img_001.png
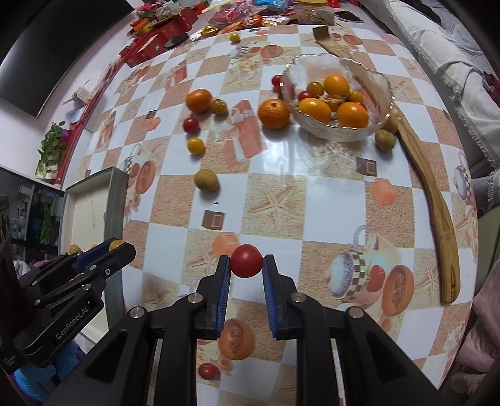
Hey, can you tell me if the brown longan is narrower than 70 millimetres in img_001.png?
Yep.
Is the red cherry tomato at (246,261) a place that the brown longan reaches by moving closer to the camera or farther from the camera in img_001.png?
Closer.
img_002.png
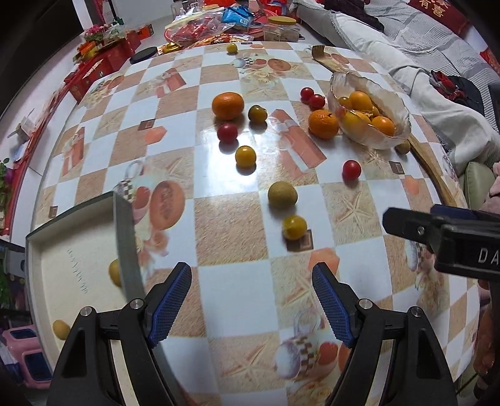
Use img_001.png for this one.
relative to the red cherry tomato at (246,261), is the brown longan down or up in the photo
Up.
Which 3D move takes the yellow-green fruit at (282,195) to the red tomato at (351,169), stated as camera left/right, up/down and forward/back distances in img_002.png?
79 millimetres to the right, 30 millimetres up, 17 millimetres forward.
